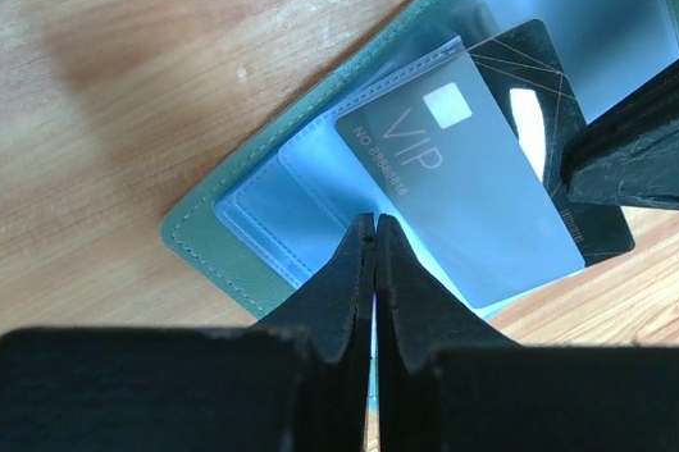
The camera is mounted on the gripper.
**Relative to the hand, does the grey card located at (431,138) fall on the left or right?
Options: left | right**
right

